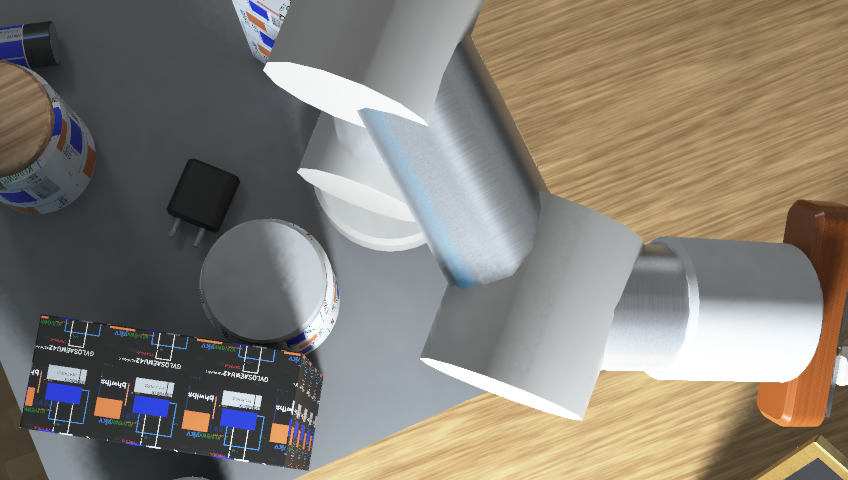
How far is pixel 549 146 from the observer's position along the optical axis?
3.617 feet

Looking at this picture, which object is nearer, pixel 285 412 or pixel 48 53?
pixel 285 412

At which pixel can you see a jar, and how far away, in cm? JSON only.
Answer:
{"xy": [270, 287], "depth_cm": 97.3}

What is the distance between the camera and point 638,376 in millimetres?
1076

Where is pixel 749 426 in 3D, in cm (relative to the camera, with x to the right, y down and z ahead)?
(23.1, 13.2, 107.0)

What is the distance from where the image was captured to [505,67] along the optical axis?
111.2cm

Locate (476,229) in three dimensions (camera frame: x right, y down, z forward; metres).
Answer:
(0.025, -0.005, 0.709)

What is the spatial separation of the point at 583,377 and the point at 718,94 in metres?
0.448

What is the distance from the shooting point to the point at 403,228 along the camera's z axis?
3.466 feet

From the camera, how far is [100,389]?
872mm

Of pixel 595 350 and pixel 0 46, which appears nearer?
pixel 595 350

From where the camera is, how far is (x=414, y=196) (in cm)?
71.6

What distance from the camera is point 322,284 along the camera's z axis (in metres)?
0.974

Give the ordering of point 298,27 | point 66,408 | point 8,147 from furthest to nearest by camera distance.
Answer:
point 8,147 > point 66,408 > point 298,27

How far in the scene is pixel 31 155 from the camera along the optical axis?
967mm

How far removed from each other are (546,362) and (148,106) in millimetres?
501

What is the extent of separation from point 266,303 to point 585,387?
1.009ft

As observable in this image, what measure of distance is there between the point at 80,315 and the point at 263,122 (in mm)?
192
